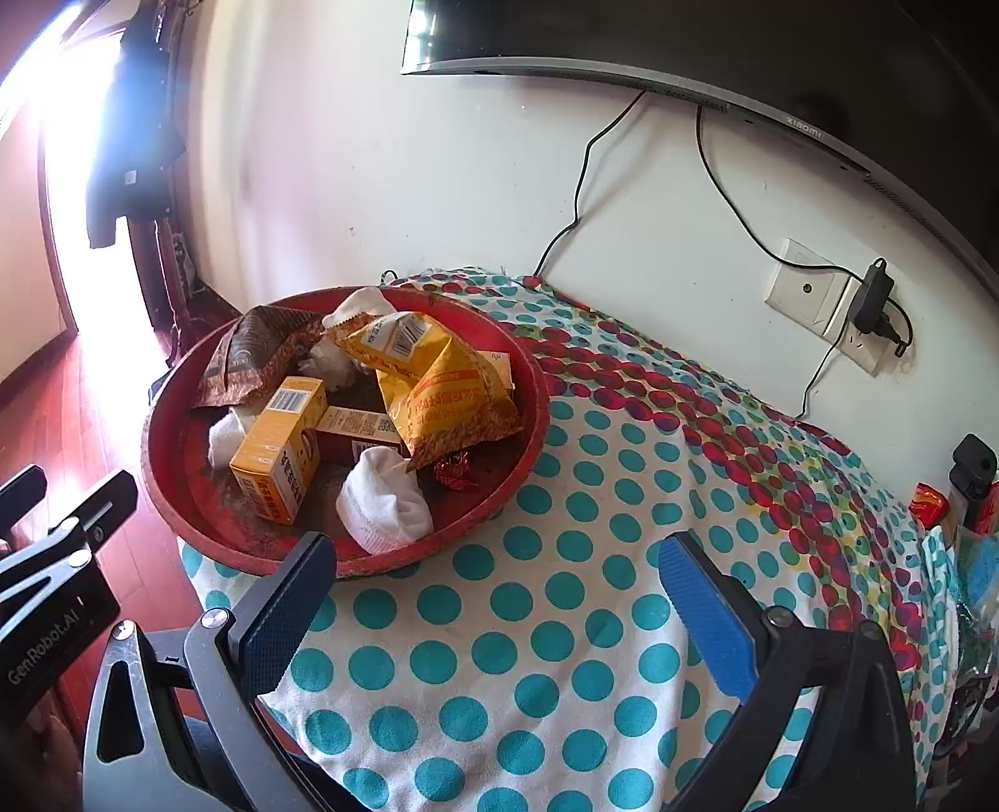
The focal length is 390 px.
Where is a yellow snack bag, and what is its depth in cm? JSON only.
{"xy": [445, 396], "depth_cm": 23.4}
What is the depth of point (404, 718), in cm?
14.5
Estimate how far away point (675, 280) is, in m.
0.404
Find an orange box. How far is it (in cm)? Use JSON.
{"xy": [275, 463], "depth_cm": 19.6}
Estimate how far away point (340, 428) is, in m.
0.243
